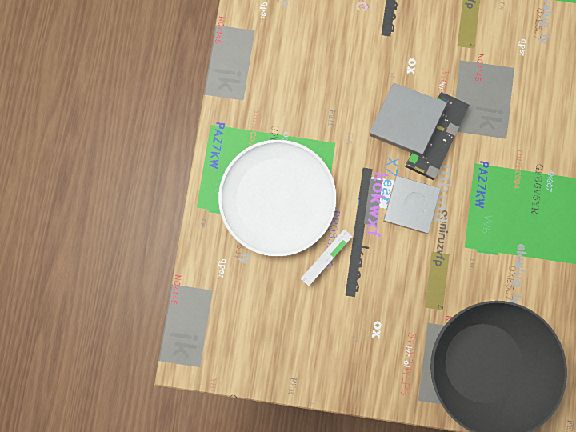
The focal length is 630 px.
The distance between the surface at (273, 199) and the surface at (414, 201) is 19 centimeters.
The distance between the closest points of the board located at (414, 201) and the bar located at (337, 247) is 5 centimeters.
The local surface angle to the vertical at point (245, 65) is 90 deg.
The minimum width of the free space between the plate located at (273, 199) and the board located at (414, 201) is 7 centimeters.
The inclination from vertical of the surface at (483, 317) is 35 deg.
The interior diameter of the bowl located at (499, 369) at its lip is 16 centimeters.
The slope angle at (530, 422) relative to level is 74 deg.
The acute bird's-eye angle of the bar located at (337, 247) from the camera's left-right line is 48 deg.
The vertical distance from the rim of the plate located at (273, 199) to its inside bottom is 2 centimeters.
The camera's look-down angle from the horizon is 83 deg.
